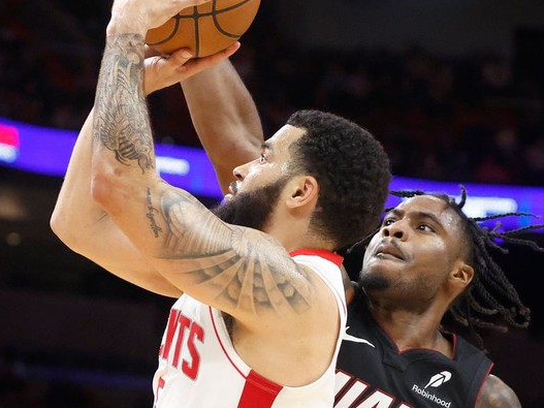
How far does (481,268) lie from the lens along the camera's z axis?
14.7 ft

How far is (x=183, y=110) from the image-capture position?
17.4 meters

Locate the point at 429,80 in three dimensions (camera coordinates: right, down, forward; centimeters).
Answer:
(215, -169, 1978)

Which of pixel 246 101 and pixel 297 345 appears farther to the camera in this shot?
pixel 246 101

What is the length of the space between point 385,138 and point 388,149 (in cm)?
45

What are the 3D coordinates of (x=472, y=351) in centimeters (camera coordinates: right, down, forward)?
(59, 44, 430)

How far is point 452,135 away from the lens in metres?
18.9

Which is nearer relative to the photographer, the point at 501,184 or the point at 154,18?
the point at 154,18

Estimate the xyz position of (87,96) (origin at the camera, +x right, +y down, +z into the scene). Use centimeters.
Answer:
(-215, -125, 1687)

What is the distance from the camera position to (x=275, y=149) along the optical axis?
3038 mm

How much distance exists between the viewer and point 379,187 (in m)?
3.07

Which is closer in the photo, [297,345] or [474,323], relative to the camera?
[297,345]

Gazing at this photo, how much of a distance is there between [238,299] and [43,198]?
15.2 meters

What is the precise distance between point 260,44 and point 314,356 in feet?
56.7

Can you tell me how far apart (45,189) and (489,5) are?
8798 mm

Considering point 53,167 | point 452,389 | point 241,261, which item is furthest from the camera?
point 53,167

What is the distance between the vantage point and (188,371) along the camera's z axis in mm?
2864

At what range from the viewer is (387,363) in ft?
13.6

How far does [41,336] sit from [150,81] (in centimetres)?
1464

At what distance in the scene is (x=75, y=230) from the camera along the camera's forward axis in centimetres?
322

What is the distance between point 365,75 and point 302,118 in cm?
1635

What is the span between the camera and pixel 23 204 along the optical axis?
1773 cm

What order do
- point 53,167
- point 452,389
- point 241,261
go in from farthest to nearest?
point 53,167, point 452,389, point 241,261
